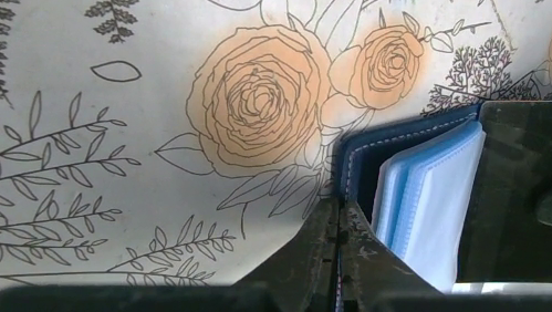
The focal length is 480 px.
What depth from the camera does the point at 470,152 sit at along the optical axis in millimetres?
165

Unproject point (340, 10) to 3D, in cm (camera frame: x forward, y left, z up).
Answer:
(12.1, -1.7, 3.8)

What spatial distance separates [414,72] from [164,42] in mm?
78

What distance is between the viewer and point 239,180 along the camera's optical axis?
130mm

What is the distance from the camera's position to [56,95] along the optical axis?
0.325 ft

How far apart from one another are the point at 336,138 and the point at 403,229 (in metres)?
0.041

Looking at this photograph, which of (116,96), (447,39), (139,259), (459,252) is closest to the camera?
(116,96)

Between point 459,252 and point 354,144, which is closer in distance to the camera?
point 354,144

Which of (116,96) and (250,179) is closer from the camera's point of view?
(116,96)

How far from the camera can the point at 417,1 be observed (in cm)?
13.3

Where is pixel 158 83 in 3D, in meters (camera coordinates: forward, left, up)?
(0.107, 0.025, 0.016)

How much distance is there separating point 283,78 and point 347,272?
0.055 meters

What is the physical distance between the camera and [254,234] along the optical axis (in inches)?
5.54

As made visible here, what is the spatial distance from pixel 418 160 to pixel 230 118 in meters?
0.063

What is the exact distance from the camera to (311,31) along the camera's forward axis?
120mm

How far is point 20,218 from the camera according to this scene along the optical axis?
0.106 m

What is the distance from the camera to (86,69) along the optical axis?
9.9cm

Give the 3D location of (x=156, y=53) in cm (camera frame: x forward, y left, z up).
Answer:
(10.4, 2.5, 2.2)

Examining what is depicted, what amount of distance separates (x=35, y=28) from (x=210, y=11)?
0.033 meters

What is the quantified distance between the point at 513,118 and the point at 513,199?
3.6cm

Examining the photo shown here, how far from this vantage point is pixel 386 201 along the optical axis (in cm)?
14.8

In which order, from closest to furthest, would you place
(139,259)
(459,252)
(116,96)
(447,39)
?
(116,96) < (139,259) < (447,39) < (459,252)

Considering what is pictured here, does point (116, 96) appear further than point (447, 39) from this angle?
No
